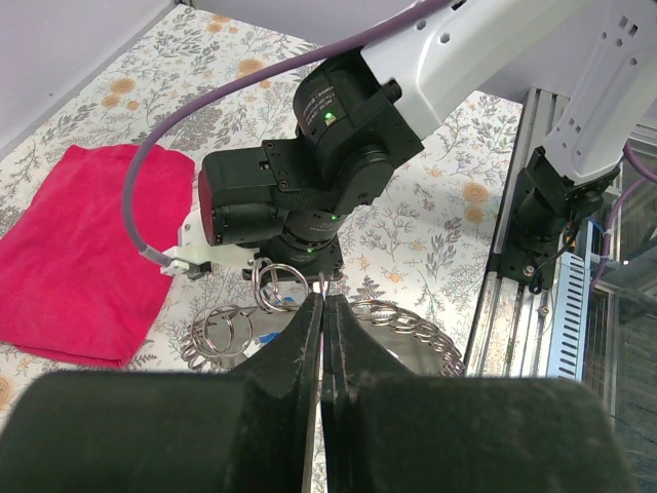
> depth from camera for the spot at pixel (551, 185)
45.9 cm
> Determine whether the spot at pixel (633, 368) or the spot at pixel (269, 49) is closer to the camera.
The spot at pixel (269, 49)
> Find the depth of the spot at pixel (307, 90).
26.4 cm
